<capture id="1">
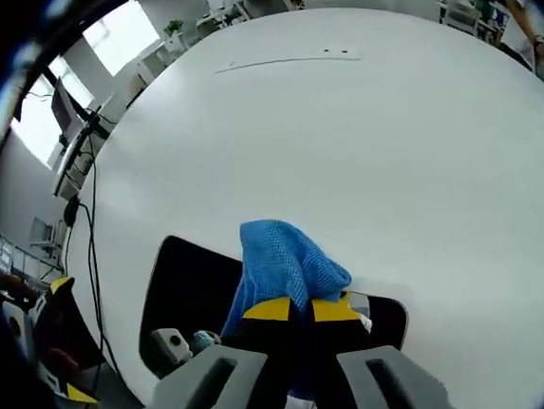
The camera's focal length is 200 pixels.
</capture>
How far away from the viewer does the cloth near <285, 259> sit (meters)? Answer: 0.113 meters
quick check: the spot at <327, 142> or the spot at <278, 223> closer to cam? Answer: the spot at <278, 223>
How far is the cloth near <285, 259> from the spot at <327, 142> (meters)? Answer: 0.126 meters
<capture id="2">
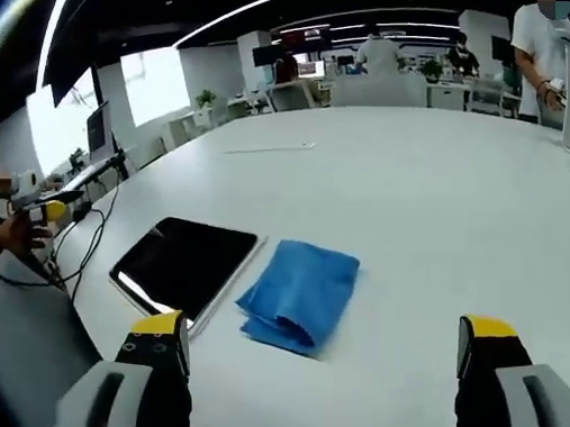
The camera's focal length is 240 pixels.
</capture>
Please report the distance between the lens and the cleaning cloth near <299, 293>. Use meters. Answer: 0.183 meters
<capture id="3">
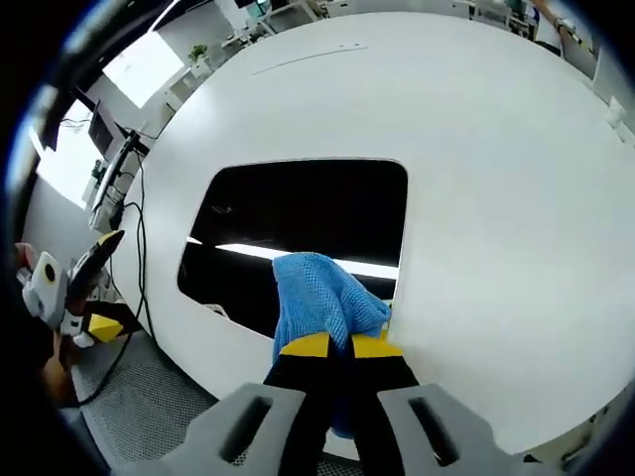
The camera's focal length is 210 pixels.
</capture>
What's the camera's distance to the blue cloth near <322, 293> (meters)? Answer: 0.114 meters
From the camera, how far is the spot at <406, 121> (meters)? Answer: 0.179 meters
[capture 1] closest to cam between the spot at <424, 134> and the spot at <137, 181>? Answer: the spot at <424, 134>
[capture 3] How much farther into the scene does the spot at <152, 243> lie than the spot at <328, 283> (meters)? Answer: 0.135 meters
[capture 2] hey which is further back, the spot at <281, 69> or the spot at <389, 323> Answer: the spot at <281, 69>
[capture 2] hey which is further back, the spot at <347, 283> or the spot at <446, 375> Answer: the spot at <347, 283>
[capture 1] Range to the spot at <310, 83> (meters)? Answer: 0.241 meters
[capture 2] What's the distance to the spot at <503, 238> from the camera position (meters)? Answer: 0.194 meters
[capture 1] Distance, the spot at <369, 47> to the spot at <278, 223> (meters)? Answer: 0.393 meters
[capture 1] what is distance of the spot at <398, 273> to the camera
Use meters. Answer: 0.116 meters
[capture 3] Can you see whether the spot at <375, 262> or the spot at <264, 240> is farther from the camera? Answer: the spot at <264, 240>
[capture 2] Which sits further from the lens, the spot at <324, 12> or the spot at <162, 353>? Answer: the spot at <324, 12>
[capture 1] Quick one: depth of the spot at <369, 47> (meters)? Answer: 0.266 meters
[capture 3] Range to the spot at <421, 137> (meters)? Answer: 0.168 meters
